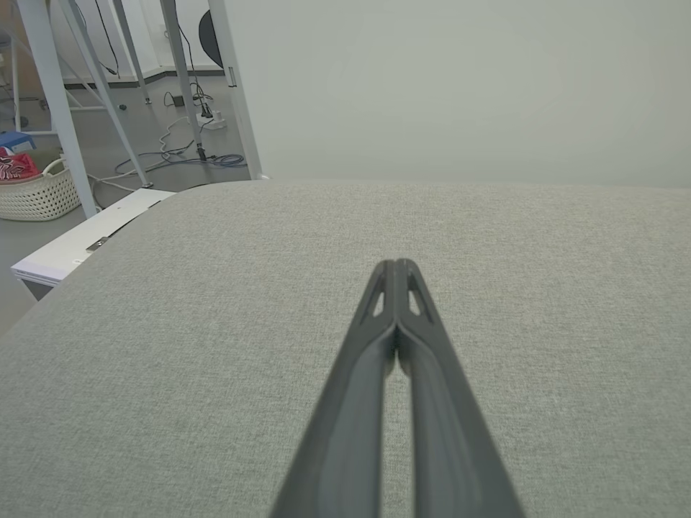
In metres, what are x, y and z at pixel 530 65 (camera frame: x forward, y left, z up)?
(0.522, -0.298, 0.315)

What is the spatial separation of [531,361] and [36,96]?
3110mm

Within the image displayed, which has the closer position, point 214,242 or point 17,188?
point 214,242

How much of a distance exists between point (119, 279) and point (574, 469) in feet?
1.259

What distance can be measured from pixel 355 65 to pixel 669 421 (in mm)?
615

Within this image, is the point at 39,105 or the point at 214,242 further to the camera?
the point at 39,105

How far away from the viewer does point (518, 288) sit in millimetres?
271

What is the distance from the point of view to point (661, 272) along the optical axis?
0.269 m

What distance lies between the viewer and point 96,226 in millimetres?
807

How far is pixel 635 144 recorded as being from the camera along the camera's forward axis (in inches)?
21.90

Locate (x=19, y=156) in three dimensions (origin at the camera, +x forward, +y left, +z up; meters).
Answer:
(1.197, 1.068, 0.337)

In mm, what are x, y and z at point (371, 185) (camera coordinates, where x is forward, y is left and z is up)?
(455, -34, 98)

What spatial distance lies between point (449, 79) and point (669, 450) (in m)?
0.569

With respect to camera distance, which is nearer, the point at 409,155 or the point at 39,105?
the point at 409,155

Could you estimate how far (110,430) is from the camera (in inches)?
8.83

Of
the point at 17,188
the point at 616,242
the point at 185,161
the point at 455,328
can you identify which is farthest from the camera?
the point at 185,161

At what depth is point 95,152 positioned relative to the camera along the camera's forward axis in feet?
5.768

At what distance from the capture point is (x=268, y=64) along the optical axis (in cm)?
62.3

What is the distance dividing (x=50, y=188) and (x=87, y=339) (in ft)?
3.864

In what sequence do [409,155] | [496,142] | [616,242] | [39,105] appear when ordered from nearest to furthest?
[616,242] < [496,142] < [409,155] < [39,105]

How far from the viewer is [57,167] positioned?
1183 mm

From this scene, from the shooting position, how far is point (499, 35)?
0.508 meters

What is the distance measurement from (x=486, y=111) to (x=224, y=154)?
131.1 centimetres
